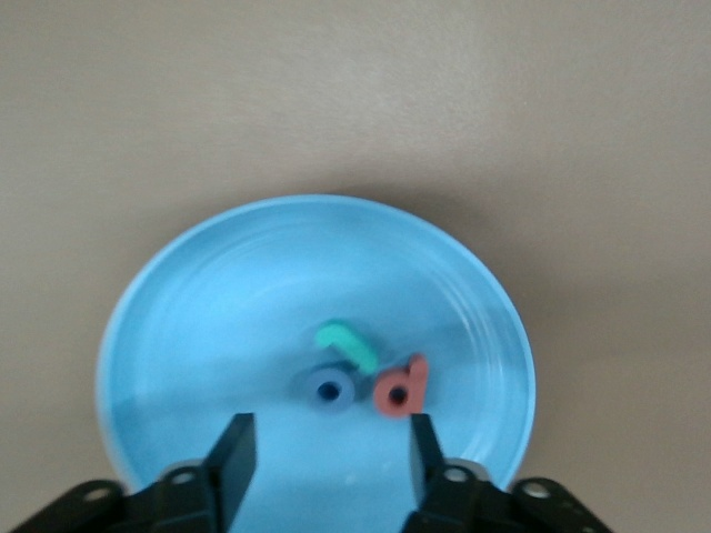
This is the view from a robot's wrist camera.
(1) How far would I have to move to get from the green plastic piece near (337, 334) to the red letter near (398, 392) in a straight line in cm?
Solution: 4.1
